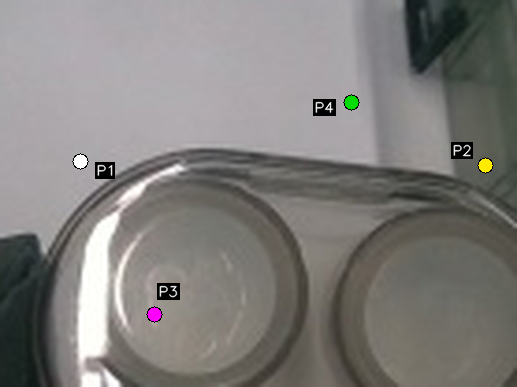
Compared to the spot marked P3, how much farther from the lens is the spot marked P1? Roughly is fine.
12 centimeters
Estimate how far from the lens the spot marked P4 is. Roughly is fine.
23 centimeters
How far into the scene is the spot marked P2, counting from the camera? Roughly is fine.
20 centimeters
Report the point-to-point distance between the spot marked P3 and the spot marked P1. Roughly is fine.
12 centimeters
